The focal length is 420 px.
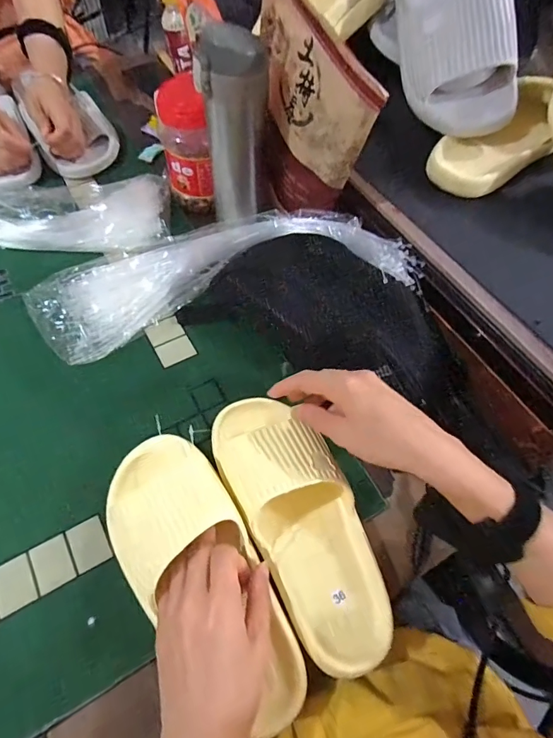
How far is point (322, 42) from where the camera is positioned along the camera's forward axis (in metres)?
0.350

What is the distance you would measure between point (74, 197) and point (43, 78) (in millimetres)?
165

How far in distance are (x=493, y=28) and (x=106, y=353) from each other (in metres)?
0.525

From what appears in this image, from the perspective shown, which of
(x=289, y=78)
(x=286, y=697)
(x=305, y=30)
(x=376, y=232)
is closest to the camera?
(x=286, y=697)

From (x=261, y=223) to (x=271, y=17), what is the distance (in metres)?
0.193

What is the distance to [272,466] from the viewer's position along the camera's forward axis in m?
0.356

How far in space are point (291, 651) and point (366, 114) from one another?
16.98 inches

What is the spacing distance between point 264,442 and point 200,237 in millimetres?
271

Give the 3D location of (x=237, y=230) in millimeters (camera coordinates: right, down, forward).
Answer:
(-47, -167, 508)

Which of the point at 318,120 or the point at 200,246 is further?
the point at 200,246

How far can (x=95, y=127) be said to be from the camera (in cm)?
62.3

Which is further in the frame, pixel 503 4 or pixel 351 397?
pixel 503 4

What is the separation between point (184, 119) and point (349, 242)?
0.246 metres

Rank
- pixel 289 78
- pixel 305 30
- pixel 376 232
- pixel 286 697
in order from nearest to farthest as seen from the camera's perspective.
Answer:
pixel 286 697
pixel 305 30
pixel 289 78
pixel 376 232

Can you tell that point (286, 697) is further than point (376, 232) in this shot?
No

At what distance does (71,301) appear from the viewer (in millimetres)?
476

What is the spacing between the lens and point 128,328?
0.465 meters

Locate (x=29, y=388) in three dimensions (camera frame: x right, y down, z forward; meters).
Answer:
(-0.254, 0.020, 0.434)

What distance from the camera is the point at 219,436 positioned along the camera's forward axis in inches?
15.94

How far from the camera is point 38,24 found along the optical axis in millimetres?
605

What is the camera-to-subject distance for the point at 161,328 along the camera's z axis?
0.483 metres

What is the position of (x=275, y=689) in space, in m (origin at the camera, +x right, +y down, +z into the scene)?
(-0.001, 0.233, 0.311)

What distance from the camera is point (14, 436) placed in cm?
40.8
